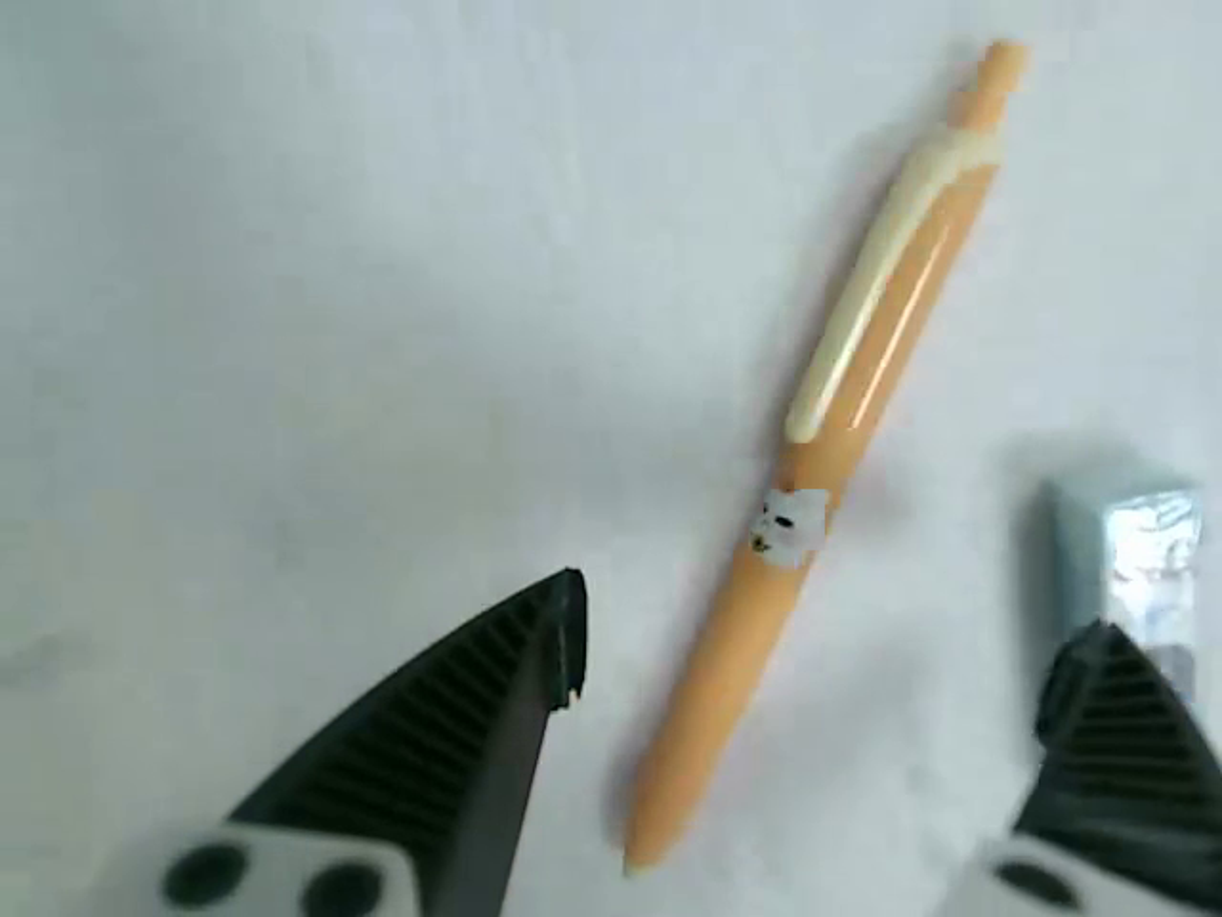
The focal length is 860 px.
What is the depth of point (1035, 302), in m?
0.14
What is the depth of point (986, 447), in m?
0.15
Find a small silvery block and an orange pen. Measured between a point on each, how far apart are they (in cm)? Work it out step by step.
Small silvery block: at (1127, 547), depth ≈ 14.8 cm
Orange pen: at (839, 438), depth ≈ 14.8 cm
Offset in the image plane ≈ 5.2 cm
Depth offset = 14.8 − 14.8 = 0.0 cm
Distance = √(offset in the image plane² + depth offset²) = √(5.2² + 0.0²) = 5.2 cm
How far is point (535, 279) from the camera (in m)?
0.14
